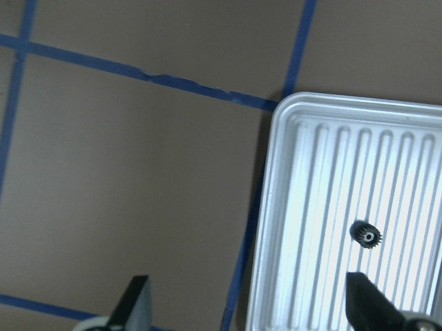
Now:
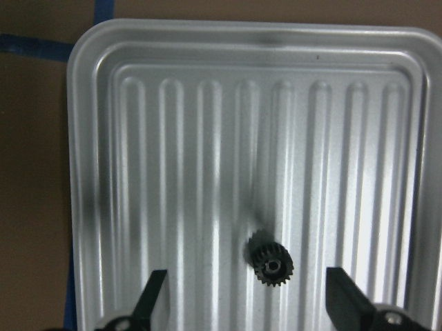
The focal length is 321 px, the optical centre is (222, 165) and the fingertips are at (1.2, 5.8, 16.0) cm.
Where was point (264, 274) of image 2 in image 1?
[364, 241]
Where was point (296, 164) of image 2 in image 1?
[388, 178]
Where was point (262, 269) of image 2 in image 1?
[362, 238]
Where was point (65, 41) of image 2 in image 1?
[265, 97]
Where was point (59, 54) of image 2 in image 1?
[260, 105]
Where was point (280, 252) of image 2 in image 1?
[373, 229]
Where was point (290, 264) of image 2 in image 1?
[379, 236]
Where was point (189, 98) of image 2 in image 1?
[333, 136]
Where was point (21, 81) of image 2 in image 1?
[237, 118]
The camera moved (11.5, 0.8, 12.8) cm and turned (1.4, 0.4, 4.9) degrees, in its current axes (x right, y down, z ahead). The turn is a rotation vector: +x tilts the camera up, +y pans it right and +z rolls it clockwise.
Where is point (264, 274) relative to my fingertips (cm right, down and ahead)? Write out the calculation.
Same point in image 1: (364, 241)
Lens distortion: small
Corrected for the turn = (364, 241) rotated by (-1.4, -0.4, -4.9) degrees = (368, 237)
Disparity in x = 368 - 264 = 104 px
Pixels from centre = 368 - 222 = 146 px
Depth = (focal length * move right - pixels from centre * move ahead) / disparity = (321 * 11.5 - 146 * 12.8) / 104 = (3691.5 - 1868.8) / 104 = 1822.7 / 104 = 17.5 cm
Right of the camera = (x - centre x) * depth / focal length = (264 - 222) * 17.5 / 321 = 2.3 cm
Down from the camera = (y - centre y) * depth / focal length = (274 - 165) * 17.5 / 321 = 5.9 cm
Offset = (right, down, depth) - fingertips = (2.3, 5.9, 17.5) - (1.2, 5.8, 16.0) = (1.1, 0.1, 1.5) cm
Is that point where the fingertips would close? maybe
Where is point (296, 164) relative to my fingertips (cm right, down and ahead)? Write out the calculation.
Same point in image 1: (388, 178)
Lens distortion: small
Corrected for the turn = (388, 178) rotated by (-1.4, -0.4, -4.9) degrees = (386, 172)
Disparity in x = 386 - 296 = 90 px
Pixels from centre = 386 - 222 = 164 px
Depth = (focal length * move right - pixels from centre * move ahead) / disparity = (321 * 11.5 - 164 * 12.8) / 90 = (3691.5 - 2099.2) / 90 = 1592.3 / 90 = 17.7 cm
Right of the camera = (x - centre x) * depth / focal length = (296 - 222) * 17.7 / 321 = 4.1 cm
Down from the camera = (y - centre y) * depth / focal length = (164 - 165) * 17.7 / 321 = -0.1 cm
Offset = (right, down, depth) - fingertips = (4.1, -0.1, 17.7) - (1.2, 5.8, 16.0) = (2.9, -5.9, 1.7) cm
Is that point where the fingertips would close? no
